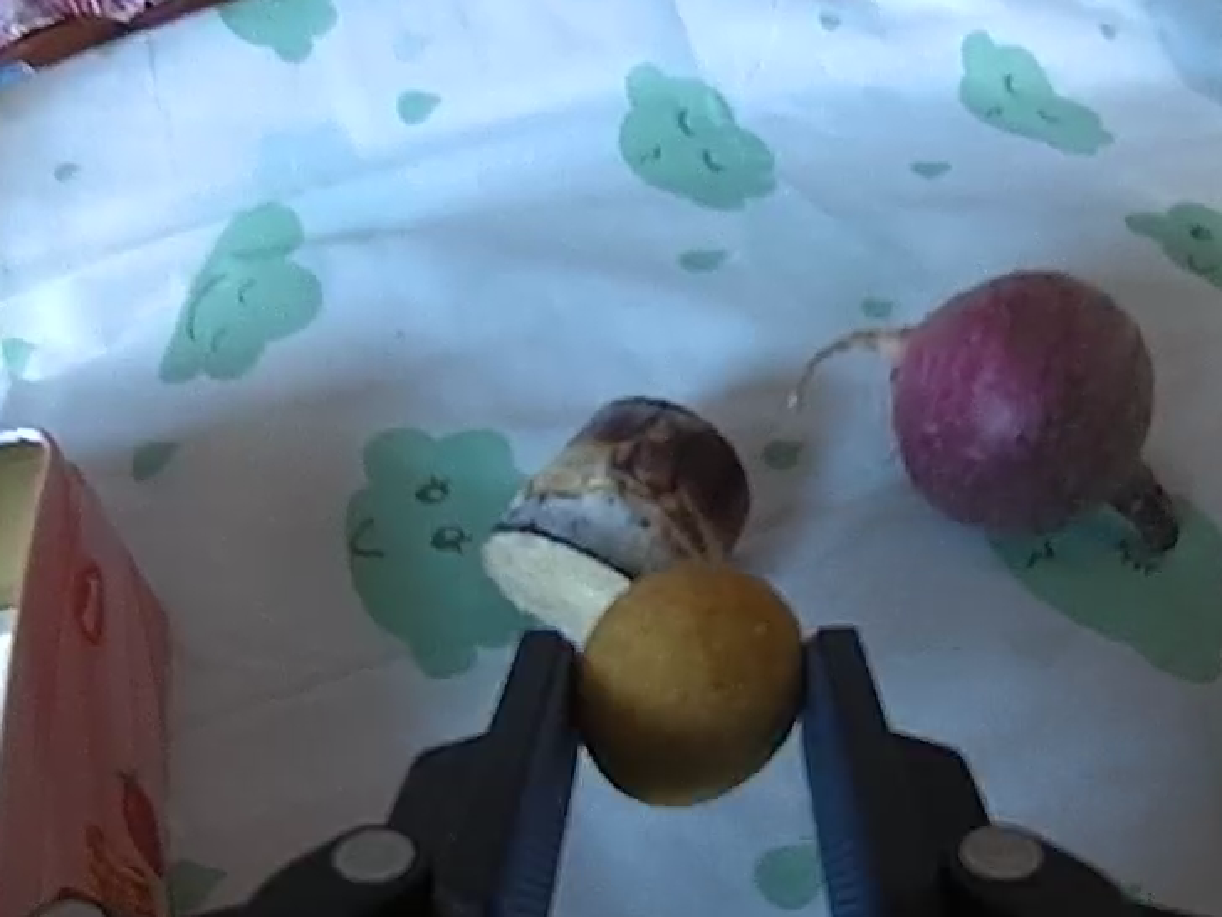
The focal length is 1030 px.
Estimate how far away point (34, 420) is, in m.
0.246
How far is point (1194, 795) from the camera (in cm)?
14.4
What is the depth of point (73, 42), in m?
1.758
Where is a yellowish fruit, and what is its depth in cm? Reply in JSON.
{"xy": [695, 660], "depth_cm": 10.8}
